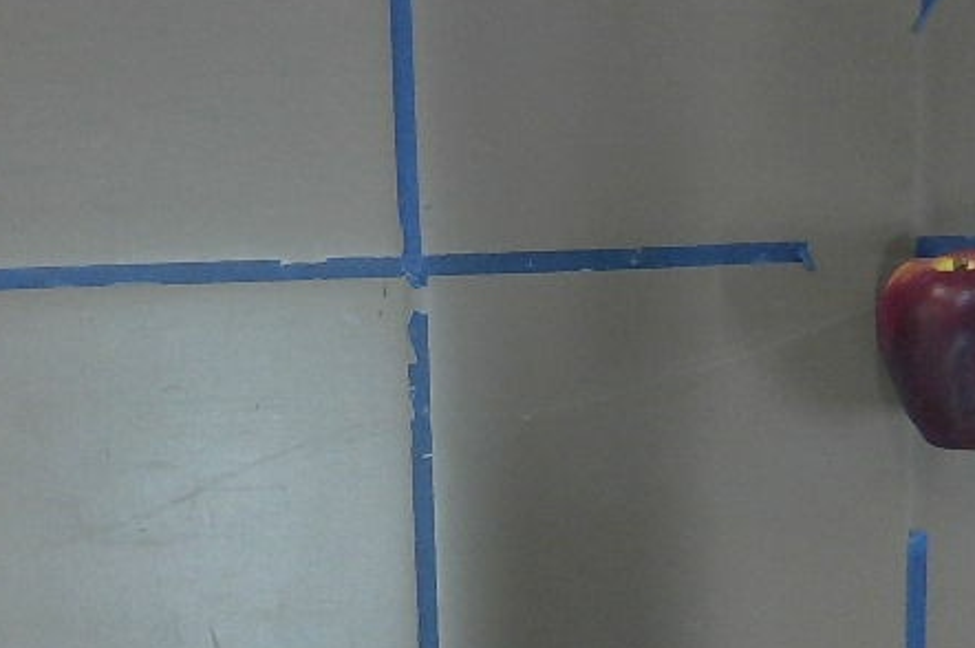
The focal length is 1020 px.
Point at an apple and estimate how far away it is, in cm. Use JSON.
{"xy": [973, 327], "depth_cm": 42.0}
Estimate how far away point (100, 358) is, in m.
0.49
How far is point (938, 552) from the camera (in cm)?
49.7
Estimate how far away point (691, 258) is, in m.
0.48
